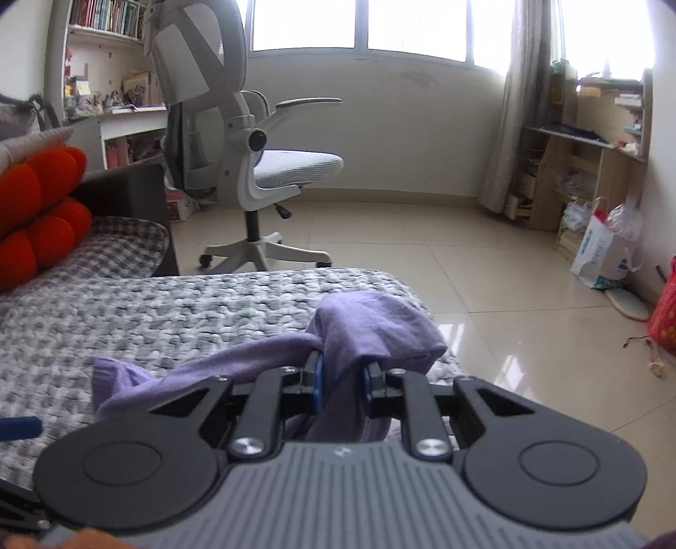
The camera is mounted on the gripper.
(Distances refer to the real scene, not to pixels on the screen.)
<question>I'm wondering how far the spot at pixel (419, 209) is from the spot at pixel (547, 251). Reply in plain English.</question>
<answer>Straight-line distance, the spot at pixel (547, 251) to the spot at pixel (419, 209): 0.91 meters.</answer>
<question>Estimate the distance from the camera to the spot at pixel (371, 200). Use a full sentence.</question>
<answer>The z-distance from the camera to the spot at pixel (371, 200) is 2.17 meters.</answer>
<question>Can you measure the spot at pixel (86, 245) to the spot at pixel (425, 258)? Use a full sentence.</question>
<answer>Going straight from the spot at pixel (86, 245) to the spot at pixel (425, 258) covers 1.30 meters.</answer>
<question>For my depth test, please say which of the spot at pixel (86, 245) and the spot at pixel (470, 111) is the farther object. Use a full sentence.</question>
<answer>Of the spot at pixel (86, 245) and the spot at pixel (470, 111), the more distant from the viewpoint is the spot at pixel (470, 111).</answer>
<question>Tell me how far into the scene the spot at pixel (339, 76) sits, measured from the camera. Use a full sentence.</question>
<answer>The distance between the lens and the spot at pixel (339, 76) is 1.76 meters.</answer>
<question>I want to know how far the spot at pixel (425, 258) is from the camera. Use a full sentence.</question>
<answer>Relative to the camera, the spot at pixel (425, 258) sits at a depth of 1.40 meters.</answer>
